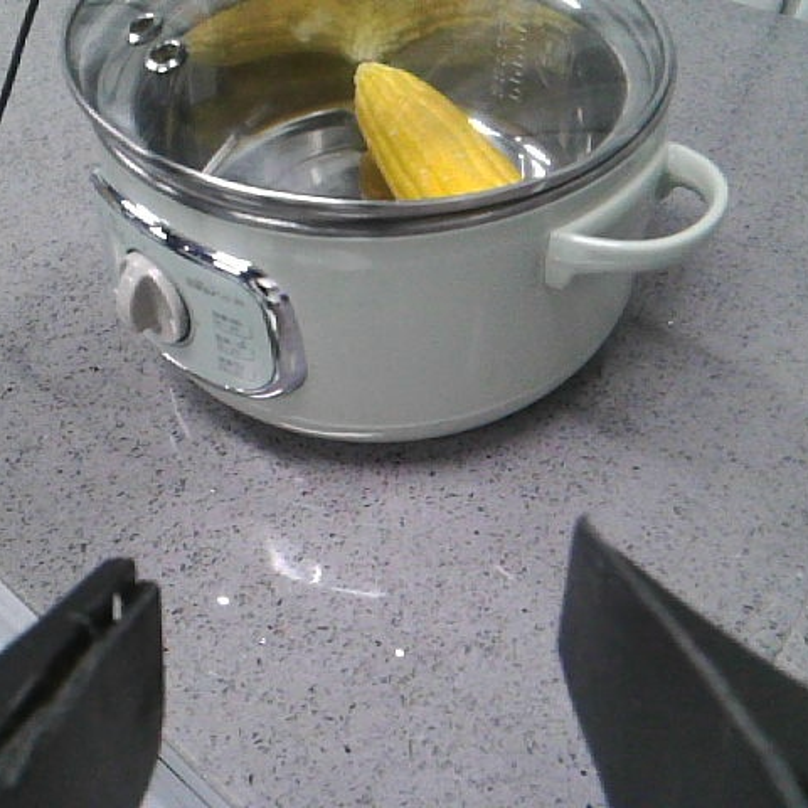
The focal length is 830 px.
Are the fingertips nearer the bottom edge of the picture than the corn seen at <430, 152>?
Yes.
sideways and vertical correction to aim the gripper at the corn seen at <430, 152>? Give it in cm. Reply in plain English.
3.5 cm right and 3.8 cm up, roughly.
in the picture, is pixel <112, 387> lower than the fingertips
No.
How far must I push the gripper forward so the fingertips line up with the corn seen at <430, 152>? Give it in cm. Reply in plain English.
Something like 28.3 cm.
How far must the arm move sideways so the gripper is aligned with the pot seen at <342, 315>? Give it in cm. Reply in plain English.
For the pot: 0.3 cm left.
